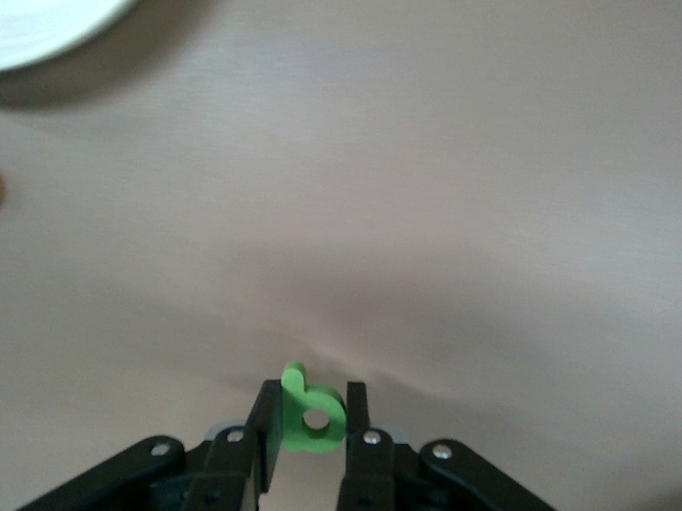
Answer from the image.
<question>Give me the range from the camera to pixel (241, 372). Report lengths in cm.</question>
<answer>Pixel (241, 372) sits 19.1 cm from the camera.</answer>
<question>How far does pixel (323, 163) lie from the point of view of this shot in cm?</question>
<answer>Pixel (323, 163) appears at a camera distance of 17.7 cm.</answer>
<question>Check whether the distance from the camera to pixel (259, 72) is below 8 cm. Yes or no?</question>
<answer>No</answer>
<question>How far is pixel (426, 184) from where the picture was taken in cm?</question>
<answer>The camera is separated from pixel (426, 184) by 17.8 cm.</answer>
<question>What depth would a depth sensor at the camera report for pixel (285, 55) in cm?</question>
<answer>Seen from the camera, pixel (285, 55) lies at a depth of 17.1 cm.</answer>
